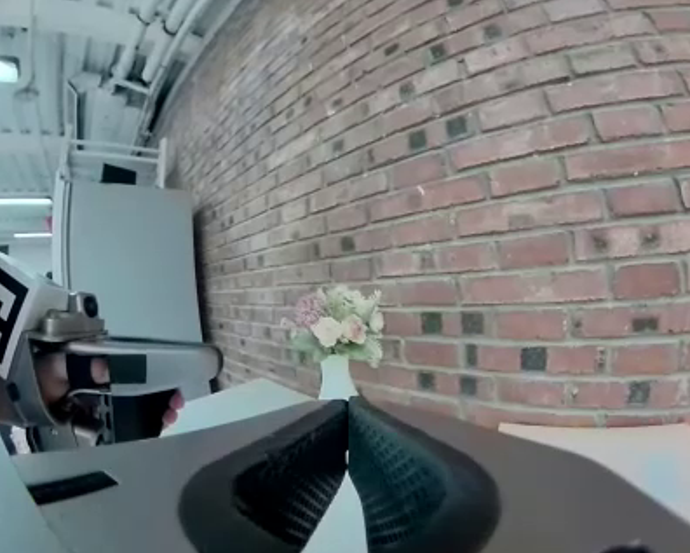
Let me know whether the spot at pixel (x=459, y=252) is farther from the camera than 250 mm. Answer yes or no.
yes
i need the depth for the spot at pixel (x=368, y=307)
roughly 441 mm
Can you tell if the spot at pixel (x=344, y=177) is more than 300 mm away from the camera? Answer yes or no.
yes
For my depth test, please say which of the spot at pixel (x=412, y=491) and the spot at pixel (x=487, y=175) is the farther object.
the spot at pixel (x=487, y=175)
Depth check: which is nearer the camera, the spot at pixel (x=244, y=393) or the spot at pixel (x=197, y=243)?
the spot at pixel (x=244, y=393)
What distance separates the spot at pixel (x=487, y=175) from the spot at pixel (x=197, y=243)?
roughly 1299 mm
How far is the spot at pixel (x=344, y=177) away from the spot at pixel (x=244, y=393)?
roughly 714 mm
Give me the direct distance from the spot at pixel (x=368, y=307) to the spot at pixel (x=459, y=252).
roughly 191 mm
